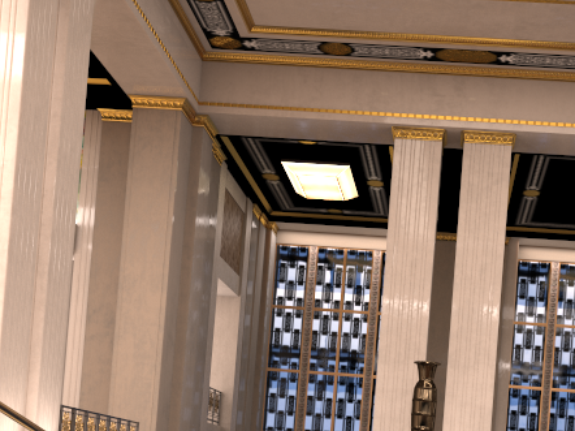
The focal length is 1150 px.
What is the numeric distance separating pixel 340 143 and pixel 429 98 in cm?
223

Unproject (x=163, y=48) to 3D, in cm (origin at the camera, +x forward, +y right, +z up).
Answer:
(1564, -156, 206)

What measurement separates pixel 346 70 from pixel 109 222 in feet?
13.6

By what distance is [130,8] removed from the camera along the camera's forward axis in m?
14.2

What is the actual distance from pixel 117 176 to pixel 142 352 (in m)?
2.86

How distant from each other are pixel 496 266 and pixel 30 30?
7892 mm

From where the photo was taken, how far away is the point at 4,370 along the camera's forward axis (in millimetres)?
10792

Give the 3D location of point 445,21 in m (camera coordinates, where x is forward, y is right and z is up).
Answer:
(16.02, 2.13, 2.54)

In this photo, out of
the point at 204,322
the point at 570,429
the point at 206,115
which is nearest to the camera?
the point at 206,115

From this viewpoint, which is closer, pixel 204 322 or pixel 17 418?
pixel 17 418

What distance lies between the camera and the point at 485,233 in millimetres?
16847

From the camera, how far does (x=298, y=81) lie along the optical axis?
1758cm

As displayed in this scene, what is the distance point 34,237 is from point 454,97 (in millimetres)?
7731

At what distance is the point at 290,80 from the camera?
17598 millimetres

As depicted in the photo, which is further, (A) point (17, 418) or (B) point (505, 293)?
(B) point (505, 293)

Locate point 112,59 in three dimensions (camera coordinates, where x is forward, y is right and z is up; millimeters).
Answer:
(15912, -2244, 1957)

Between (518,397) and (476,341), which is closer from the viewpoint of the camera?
(476,341)

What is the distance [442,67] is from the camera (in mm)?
17286

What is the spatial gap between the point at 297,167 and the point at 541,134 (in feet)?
15.7

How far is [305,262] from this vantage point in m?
24.7

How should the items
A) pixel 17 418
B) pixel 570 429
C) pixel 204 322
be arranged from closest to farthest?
1. pixel 17 418
2. pixel 204 322
3. pixel 570 429

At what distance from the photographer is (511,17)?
15.6 metres

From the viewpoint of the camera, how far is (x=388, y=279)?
16.9 metres
